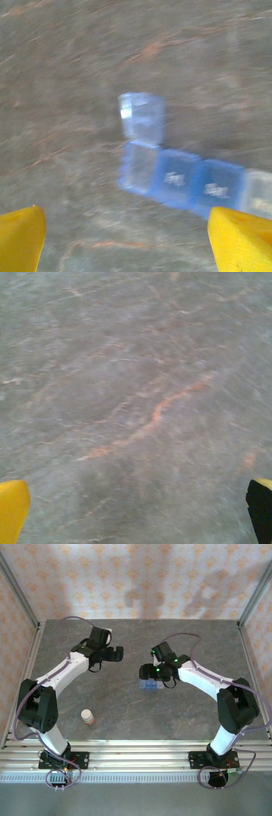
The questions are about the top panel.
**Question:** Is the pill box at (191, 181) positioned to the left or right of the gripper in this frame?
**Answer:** right

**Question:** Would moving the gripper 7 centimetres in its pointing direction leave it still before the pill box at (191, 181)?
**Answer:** No

